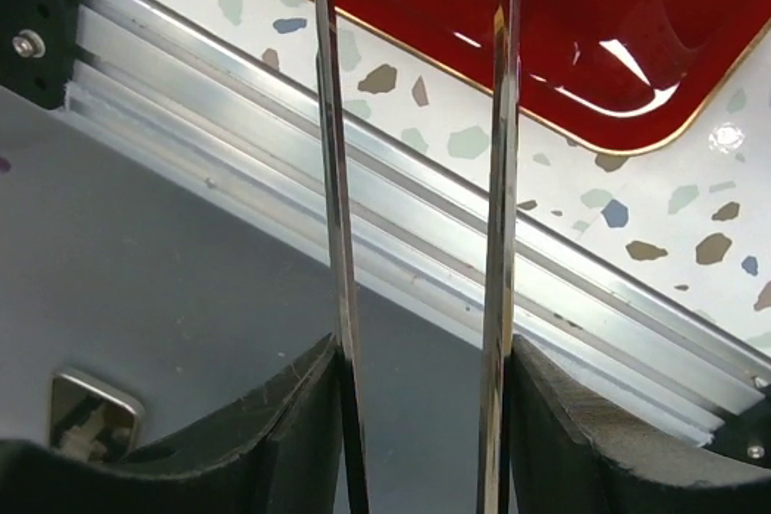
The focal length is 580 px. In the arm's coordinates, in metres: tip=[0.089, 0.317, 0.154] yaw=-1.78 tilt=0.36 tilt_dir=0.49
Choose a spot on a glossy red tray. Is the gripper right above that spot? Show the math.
Glossy red tray: pixel (645, 8)
Going straight down, the gripper lands at: (502, 140)
Error right in the picture ≈ 0.052 m
Error up in the picture ≈ 0.059 m
Picture right, in the arm's axes = (cos(yaw), sin(yaw)) = (cos(-1.78), sin(-1.78)) = (-0.208, -0.978)
Picture up, in the arm's axes = (-sin(yaw), cos(yaw)) = (0.978, -0.208)
Move = error right × picture right + error up × picture up = 0.052 × (-0.208, -0.978) + 0.059 × (0.978, -0.208) = (0.047, -0.063) m
Target = tip + move = (0.089, 0.317) + (0.047, -0.063) = (0.136, 0.254) m
Distance to move = √(0.047² + (-0.063)²) = 0.079 m
Lined up (within 0.02 m)? 0.079 ≥ 0.02, so no
